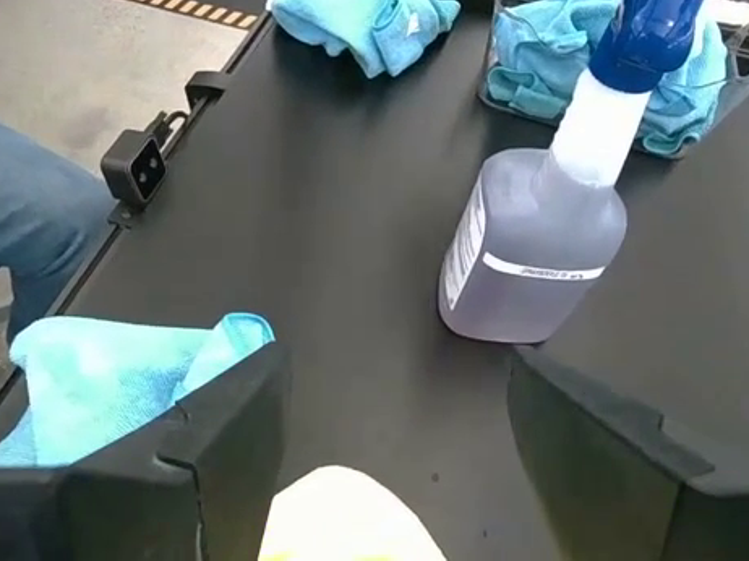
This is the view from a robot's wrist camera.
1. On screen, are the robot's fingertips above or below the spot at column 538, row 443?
above
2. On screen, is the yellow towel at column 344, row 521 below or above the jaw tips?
below
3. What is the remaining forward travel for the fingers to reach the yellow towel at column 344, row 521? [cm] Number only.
8.4
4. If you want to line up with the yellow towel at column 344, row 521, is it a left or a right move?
left
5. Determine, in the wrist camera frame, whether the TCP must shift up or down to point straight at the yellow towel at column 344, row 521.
down
